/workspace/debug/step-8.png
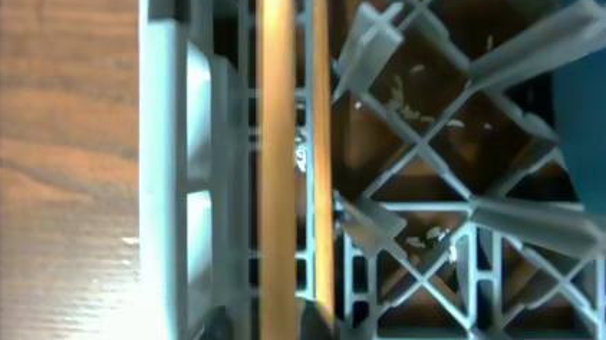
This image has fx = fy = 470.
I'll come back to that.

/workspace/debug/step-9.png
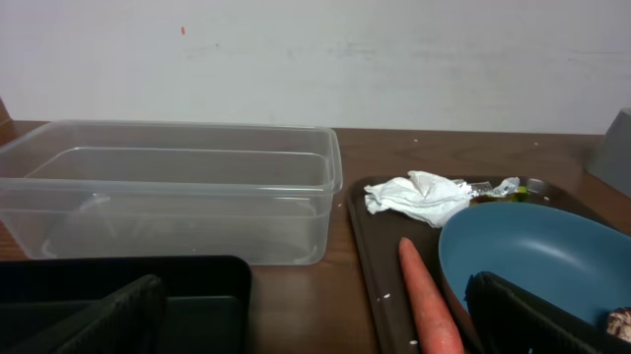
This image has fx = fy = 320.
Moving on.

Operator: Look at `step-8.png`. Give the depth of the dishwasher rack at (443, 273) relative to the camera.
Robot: ~19.6 cm.
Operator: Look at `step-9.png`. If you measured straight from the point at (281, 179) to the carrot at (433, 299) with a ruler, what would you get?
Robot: ~21.4 cm.
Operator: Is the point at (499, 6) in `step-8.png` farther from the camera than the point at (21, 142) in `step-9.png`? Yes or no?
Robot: No.
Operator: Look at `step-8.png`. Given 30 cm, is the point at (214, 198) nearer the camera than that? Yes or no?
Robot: Yes.
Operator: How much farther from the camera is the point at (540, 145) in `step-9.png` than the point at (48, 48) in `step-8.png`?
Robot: 37.8 cm.
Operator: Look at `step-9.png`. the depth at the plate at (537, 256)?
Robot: ~32.3 cm.
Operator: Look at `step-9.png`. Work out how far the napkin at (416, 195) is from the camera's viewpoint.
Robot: ~38.3 cm.
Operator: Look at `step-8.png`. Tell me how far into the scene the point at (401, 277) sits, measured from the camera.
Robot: ~19.7 cm.
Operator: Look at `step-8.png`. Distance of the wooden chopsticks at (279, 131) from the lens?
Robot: ~9.5 cm.
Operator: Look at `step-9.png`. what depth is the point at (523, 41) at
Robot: ~54.1 cm.
